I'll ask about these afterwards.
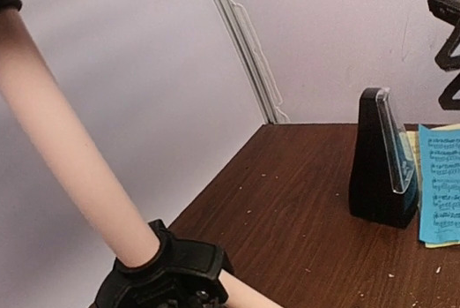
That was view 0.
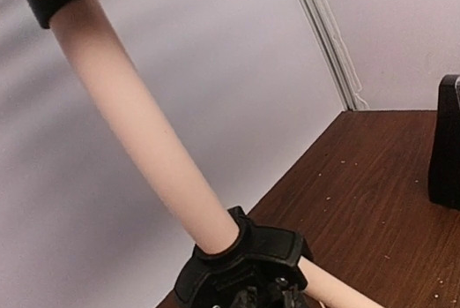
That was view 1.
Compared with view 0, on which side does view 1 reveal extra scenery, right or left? left
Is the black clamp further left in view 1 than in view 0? no
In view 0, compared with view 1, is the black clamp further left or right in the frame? left
